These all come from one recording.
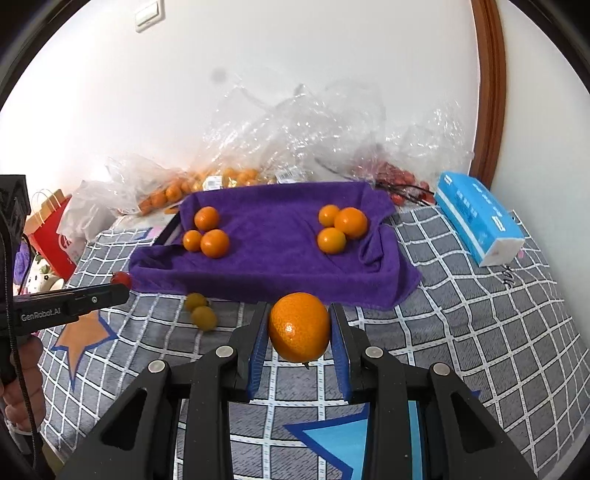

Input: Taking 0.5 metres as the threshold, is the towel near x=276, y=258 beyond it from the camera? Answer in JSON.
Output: {"estimate": false}
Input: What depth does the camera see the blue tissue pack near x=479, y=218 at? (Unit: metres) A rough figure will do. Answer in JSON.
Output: {"estimate_m": 0.22}
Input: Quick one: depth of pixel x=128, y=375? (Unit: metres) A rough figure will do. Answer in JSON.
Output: {"estimate_m": 0.17}
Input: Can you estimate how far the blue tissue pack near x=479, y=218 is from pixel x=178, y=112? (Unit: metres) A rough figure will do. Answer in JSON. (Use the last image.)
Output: {"estimate_m": 0.62}
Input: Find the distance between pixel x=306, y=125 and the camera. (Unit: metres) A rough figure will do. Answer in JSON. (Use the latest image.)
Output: {"estimate_m": 0.34}
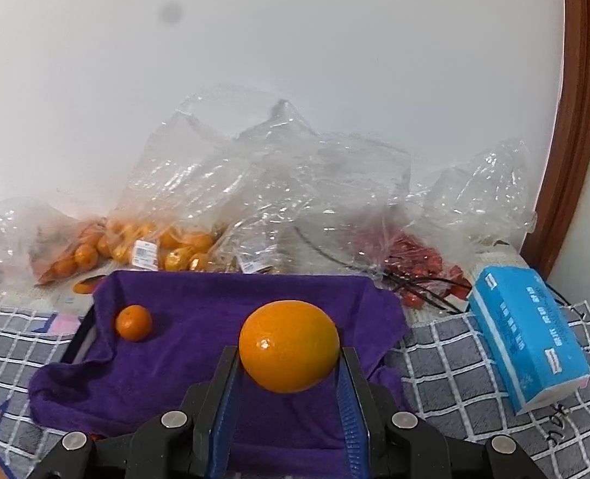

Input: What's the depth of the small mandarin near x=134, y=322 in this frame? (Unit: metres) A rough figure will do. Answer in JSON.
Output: {"estimate_m": 0.32}
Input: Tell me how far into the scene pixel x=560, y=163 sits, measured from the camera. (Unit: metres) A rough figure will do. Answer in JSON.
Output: {"estimate_m": 0.41}
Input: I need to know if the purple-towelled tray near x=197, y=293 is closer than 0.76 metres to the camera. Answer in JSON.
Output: {"estimate": true}
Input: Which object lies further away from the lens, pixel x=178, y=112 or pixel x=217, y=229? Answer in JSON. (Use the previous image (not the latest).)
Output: {"estimate": "pixel x=178, y=112"}
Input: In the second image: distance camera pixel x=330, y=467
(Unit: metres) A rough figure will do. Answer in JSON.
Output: {"estimate_m": 0.21}
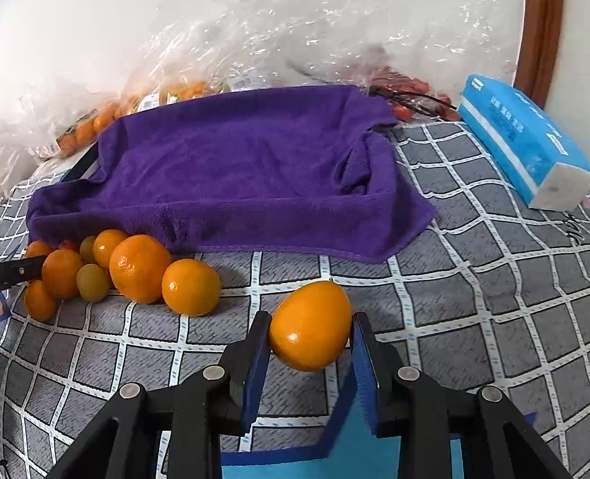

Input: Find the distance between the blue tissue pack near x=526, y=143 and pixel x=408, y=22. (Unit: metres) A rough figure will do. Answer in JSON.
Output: {"estimate_m": 0.29}
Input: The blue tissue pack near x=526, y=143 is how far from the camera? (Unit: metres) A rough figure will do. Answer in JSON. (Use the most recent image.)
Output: {"estimate_m": 0.16}
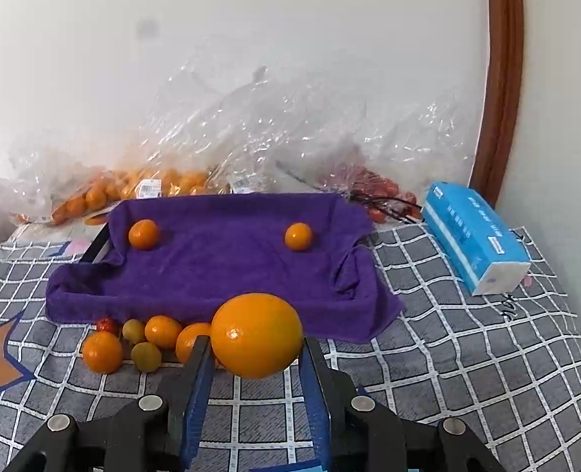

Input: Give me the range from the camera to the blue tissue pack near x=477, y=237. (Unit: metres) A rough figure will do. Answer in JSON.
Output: {"estimate_m": 0.30}
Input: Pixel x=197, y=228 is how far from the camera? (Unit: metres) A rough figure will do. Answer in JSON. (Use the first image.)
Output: {"estimate_m": 0.35}
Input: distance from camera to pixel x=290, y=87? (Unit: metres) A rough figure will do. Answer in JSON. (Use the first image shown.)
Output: {"estimate_m": 0.38}
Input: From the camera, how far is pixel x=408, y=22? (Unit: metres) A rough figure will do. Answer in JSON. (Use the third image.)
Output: {"estimate_m": 0.30}
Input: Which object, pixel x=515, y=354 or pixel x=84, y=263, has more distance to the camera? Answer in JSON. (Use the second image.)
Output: {"estimate": "pixel x=84, y=263"}
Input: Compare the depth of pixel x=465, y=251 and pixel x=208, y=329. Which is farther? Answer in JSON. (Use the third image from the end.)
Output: {"estimate": "pixel x=465, y=251"}
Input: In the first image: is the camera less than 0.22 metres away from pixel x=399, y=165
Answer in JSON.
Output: {"estimate": false}
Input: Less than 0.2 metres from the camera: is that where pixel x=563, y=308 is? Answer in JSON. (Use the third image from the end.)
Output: {"estimate": false}
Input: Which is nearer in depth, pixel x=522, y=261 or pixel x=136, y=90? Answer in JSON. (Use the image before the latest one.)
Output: {"estimate": "pixel x=522, y=261"}
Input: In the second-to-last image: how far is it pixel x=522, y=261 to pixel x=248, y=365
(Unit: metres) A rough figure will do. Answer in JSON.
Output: {"estimate_m": 0.17}
